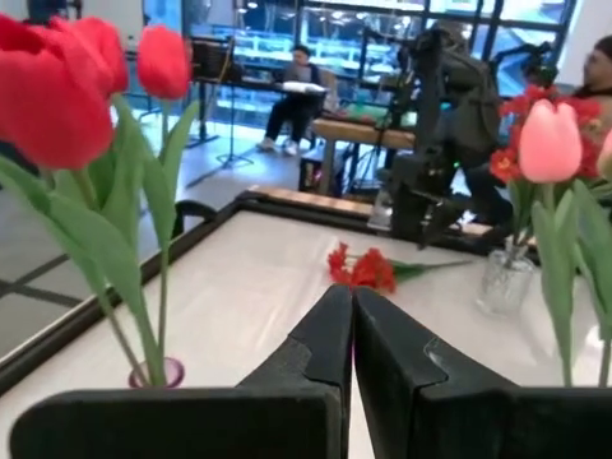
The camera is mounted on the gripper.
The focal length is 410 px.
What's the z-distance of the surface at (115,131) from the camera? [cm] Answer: 24.1
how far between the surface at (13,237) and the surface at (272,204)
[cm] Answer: 219.2
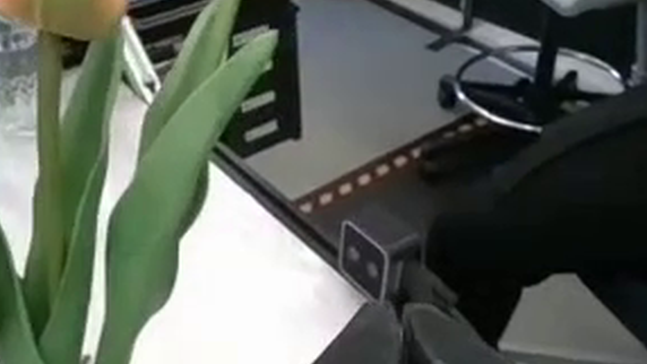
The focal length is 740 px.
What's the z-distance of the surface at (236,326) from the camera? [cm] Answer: 44.8
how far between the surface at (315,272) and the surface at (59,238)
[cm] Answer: 32.3
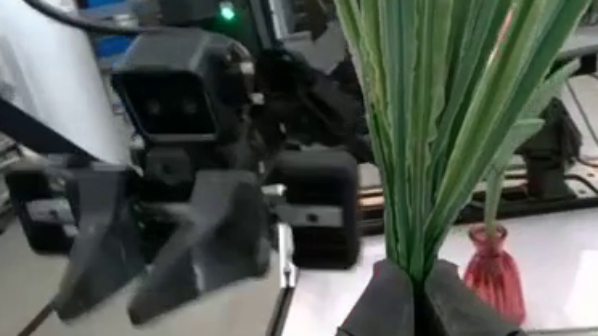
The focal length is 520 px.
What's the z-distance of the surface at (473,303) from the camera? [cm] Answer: 8.0
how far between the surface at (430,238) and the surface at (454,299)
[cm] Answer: 2.2
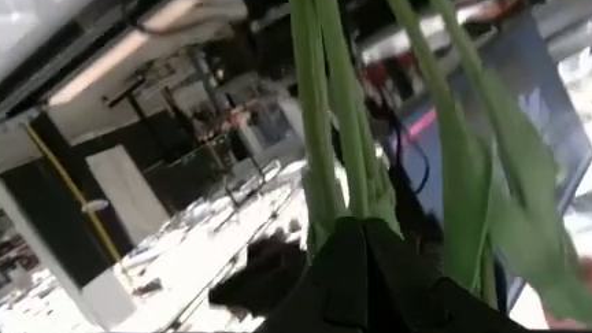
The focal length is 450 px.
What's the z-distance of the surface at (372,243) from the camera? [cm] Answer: 8.8
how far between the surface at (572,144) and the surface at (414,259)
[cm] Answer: 119.5
